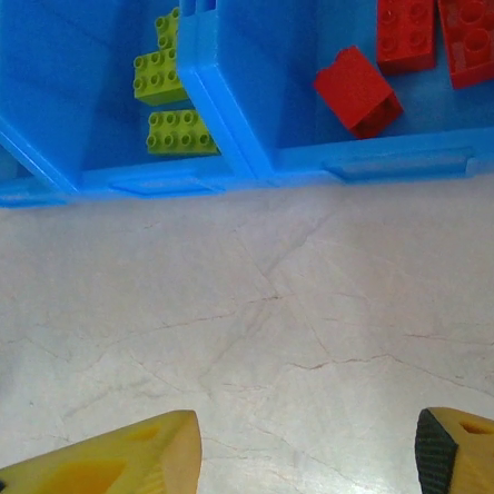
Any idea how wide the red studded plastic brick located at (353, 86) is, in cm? Close to 3.2 cm.
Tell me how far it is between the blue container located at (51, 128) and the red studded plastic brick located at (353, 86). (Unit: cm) ~19.5 cm
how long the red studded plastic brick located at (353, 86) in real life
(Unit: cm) About 4.8 cm, I think.
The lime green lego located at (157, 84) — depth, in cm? 31.2 cm, roughly.
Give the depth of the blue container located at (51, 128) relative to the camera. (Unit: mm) It's 281 mm away.
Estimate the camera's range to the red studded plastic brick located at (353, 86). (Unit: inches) It's about 9.6 in away.
